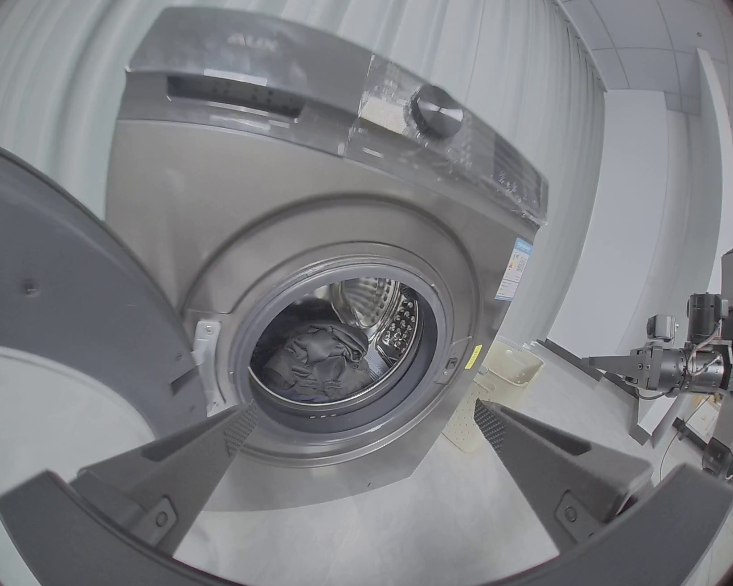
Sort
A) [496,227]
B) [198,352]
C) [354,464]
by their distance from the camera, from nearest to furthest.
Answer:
[198,352] < [496,227] < [354,464]

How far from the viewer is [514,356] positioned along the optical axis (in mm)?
894

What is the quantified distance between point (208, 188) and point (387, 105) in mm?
176

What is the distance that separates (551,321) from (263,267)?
2622mm

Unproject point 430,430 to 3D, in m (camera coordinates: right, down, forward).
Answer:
(0.146, 0.315, 0.473)

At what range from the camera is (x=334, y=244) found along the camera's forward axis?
0.759ft

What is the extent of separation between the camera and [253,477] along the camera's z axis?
1.053ft

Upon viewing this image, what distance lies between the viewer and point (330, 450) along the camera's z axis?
1.201 ft

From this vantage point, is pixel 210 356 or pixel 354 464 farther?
pixel 354 464

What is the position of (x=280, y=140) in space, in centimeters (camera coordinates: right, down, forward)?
(-7.1, -12.7, 16.3)

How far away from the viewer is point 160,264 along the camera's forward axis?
0.163m

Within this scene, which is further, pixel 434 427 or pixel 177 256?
pixel 434 427

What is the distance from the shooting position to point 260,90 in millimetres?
135

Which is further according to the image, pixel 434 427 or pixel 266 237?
pixel 434 427

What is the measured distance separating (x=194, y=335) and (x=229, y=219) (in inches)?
4.99

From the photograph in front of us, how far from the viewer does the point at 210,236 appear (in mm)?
174

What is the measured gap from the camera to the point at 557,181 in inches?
46.33

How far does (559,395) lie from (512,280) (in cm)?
149.8

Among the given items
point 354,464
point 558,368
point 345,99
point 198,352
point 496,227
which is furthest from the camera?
point 558,368

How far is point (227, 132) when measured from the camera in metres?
0.143

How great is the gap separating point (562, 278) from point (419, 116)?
7.399 ft

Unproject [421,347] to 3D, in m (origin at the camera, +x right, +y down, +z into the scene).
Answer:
(0.096, 0.096, 0.393)

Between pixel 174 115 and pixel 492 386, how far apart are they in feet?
2.843
